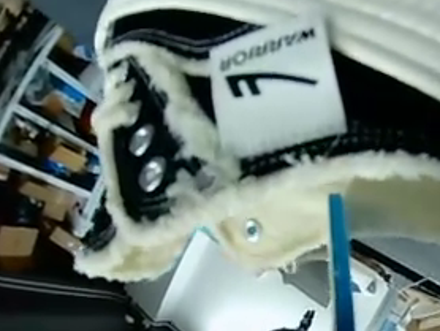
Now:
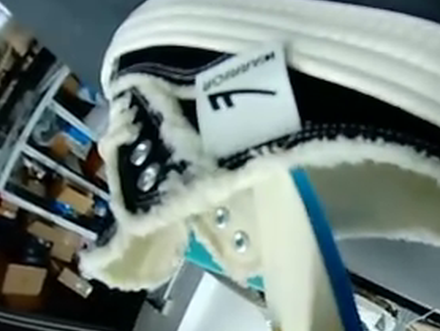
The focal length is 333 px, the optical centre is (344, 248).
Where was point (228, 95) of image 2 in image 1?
[253, 79]
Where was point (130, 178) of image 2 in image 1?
[129, 171]
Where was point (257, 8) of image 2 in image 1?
out of view
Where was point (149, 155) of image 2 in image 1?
[152, 145]
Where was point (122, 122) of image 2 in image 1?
[118, 99]
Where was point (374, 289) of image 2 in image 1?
[370, 253]
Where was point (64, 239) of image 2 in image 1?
[56, 198]
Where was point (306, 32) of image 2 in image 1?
[349, 6]
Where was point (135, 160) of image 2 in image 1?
[134, 149]
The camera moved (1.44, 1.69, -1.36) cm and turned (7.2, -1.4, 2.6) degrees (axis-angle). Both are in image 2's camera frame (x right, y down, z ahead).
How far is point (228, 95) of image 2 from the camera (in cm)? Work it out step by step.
Same point in image 1: (253, 79)
Lens distortion: too large to triangulate
Depth ~ 9.7 cm
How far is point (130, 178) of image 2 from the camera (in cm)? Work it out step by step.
Same point in image 1: (129, 171)
Lens distortion: too large to triangulate
Depth ~ 10.7 cm
